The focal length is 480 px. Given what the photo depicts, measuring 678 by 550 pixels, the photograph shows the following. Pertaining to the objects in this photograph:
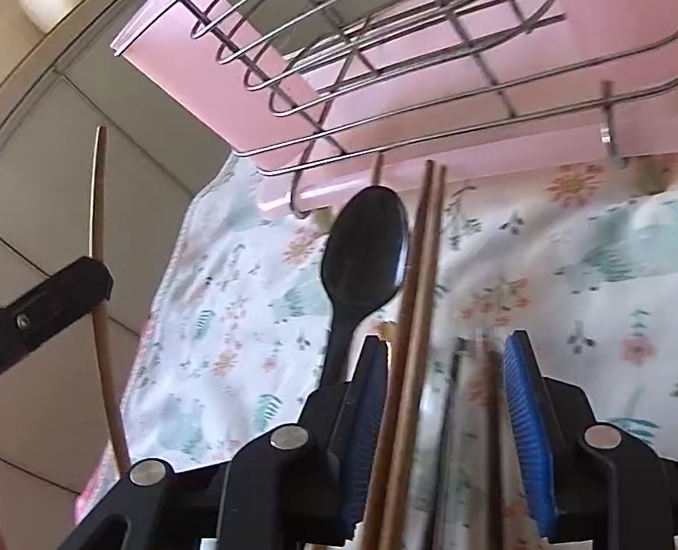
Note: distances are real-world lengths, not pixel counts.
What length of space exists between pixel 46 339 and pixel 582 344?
7.76 inches

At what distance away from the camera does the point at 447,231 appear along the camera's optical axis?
0.725 feet

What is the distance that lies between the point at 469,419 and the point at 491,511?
3.7 centimetres

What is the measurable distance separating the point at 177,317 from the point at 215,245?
64 mm

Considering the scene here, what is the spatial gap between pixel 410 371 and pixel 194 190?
3.441 ft

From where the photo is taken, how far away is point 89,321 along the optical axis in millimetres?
873

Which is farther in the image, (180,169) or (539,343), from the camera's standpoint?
(180,169)

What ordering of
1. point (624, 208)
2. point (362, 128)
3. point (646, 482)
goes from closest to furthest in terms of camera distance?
point (646, 482) < point (624, 208) < point (362, 128)

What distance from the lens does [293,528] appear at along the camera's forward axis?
69 mm

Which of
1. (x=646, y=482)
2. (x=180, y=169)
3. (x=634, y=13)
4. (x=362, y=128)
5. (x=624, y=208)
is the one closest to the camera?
(x=646, y=482)

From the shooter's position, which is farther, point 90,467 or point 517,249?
point 90,467

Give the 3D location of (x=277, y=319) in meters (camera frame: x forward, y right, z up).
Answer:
(0.274, -0.036, -0.025)

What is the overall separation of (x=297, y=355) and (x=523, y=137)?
0.158 m

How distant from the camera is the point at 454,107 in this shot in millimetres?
200

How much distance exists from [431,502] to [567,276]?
0.332 feet

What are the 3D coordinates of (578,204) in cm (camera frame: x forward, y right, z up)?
(18.0, 9.9, 2.8)

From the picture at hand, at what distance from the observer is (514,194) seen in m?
0.202

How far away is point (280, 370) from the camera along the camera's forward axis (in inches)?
10.18

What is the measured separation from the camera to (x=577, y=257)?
17.0 cm

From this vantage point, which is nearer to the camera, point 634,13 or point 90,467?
point 634,13

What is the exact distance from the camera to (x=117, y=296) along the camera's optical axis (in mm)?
933

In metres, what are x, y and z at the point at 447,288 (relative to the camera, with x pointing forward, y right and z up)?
(0.205, 0.047, -0.006)

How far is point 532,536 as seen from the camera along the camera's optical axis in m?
0.133
